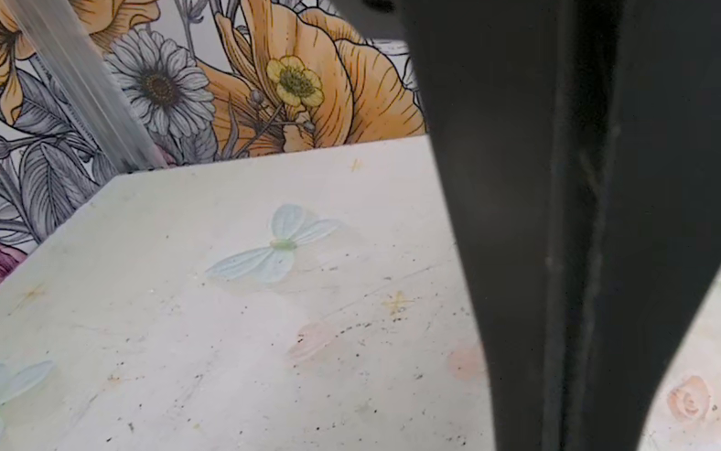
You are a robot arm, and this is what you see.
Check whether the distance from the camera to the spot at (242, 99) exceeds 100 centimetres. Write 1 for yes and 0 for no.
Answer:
0
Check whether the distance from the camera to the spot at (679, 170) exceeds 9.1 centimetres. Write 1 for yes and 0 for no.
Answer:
0
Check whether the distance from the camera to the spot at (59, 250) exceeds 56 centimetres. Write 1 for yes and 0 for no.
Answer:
1
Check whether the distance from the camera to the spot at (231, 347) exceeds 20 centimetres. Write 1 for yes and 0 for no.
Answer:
1
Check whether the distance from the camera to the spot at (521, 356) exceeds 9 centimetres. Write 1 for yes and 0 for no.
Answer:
0
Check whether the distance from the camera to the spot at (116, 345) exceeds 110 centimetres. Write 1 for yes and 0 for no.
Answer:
0
